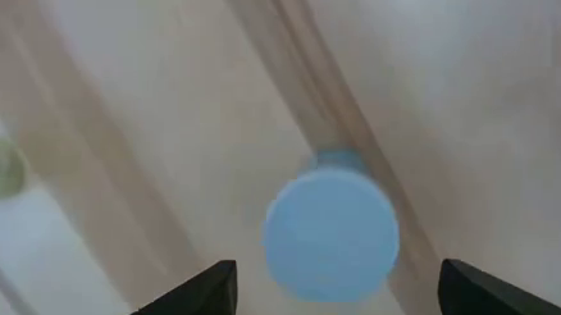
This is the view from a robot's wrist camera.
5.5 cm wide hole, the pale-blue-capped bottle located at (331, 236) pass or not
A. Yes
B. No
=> A
